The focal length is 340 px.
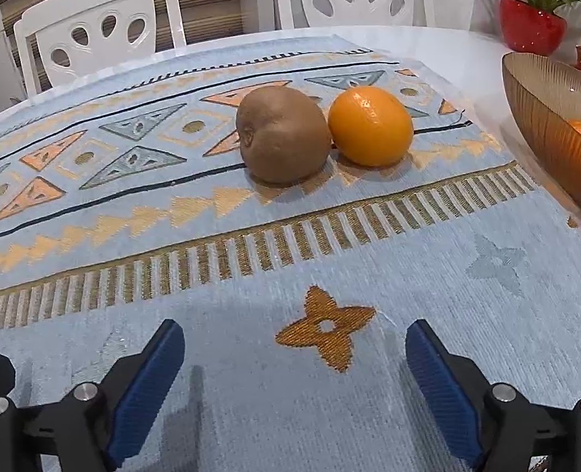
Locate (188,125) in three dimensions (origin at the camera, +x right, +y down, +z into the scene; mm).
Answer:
(-85, -91, 261)

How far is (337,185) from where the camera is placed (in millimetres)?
206

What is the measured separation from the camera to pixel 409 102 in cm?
27.3

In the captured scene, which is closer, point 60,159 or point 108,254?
point 108,254

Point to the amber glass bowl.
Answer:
(566,171)

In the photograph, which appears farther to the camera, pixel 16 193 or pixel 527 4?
pixel 527 4

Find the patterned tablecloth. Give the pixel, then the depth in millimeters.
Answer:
(238, 269), 167 millimeters

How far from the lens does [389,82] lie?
298 millimetres

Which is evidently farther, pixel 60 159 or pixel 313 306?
pixel 60 159

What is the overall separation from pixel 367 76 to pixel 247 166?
18.7 centimetres

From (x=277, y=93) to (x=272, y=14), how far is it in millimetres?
1031

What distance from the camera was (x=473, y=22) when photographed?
57.3 cm

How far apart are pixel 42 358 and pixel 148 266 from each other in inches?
3.16

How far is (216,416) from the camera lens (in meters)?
0.119

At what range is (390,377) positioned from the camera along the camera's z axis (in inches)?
4.98

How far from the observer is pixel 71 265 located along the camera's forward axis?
17.1 cm

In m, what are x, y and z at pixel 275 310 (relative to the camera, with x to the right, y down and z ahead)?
(-0.007, 0.034, 0.151)

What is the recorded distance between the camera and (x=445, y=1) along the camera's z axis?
613 millimetres

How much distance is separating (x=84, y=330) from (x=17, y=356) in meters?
0.050
